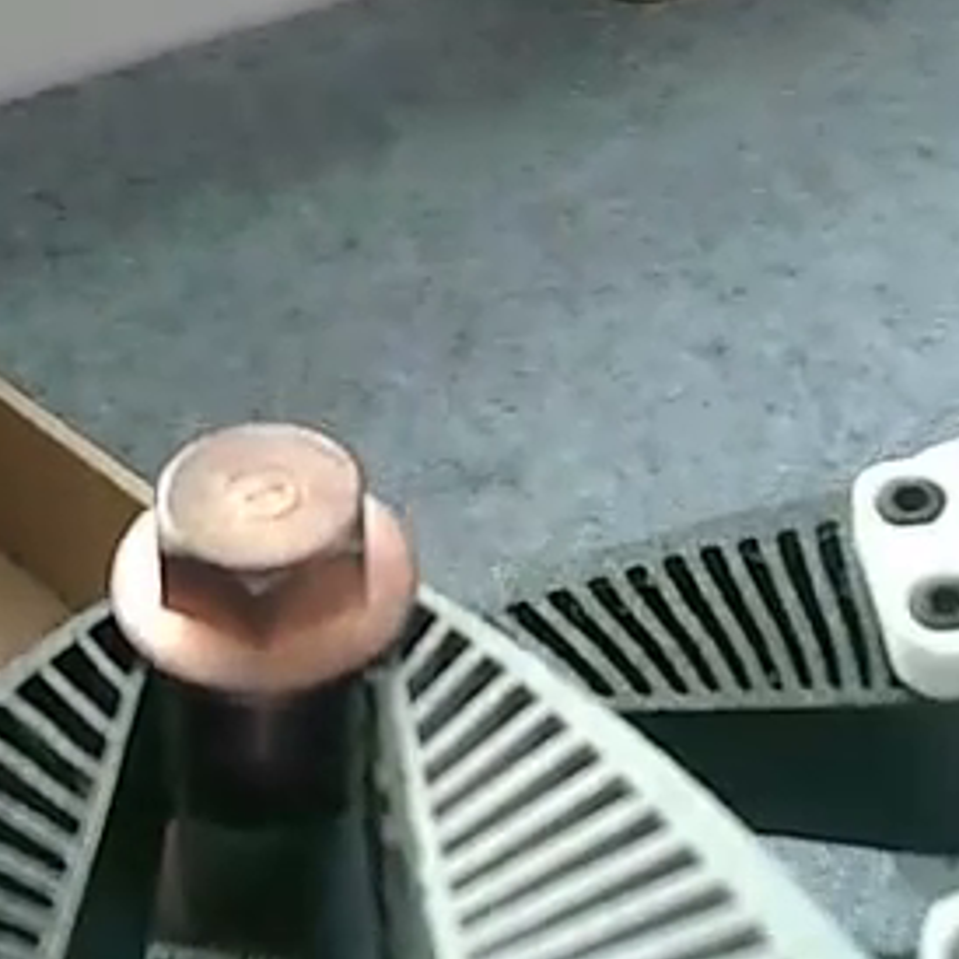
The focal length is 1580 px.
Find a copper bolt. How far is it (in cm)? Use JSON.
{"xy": [264, 579], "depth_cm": 11.0}
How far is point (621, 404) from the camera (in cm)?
43.9
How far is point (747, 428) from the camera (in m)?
0.431
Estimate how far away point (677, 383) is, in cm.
44.7
